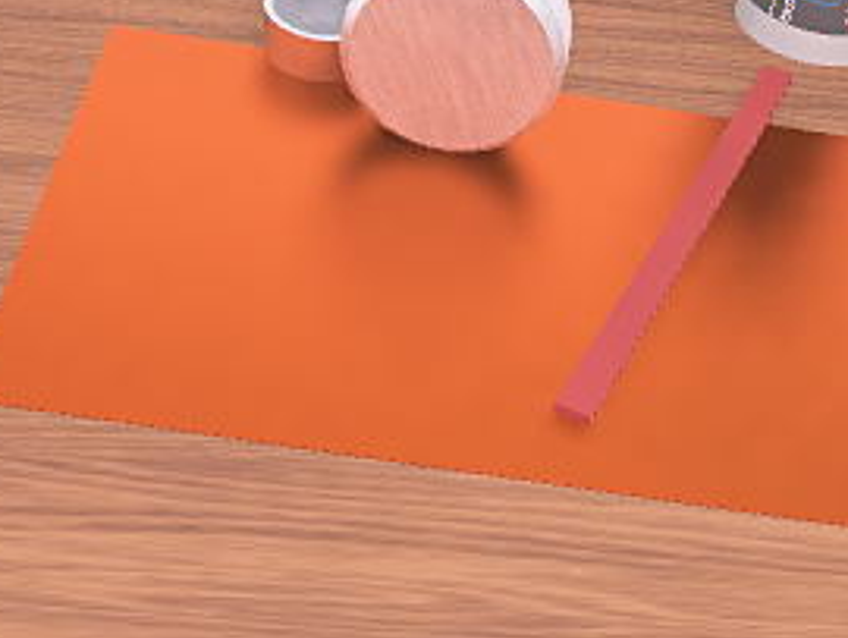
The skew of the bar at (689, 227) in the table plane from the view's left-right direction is 66 degrees.
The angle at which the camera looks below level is 39 degrees.
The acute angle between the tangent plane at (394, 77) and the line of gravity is 0 degrees.
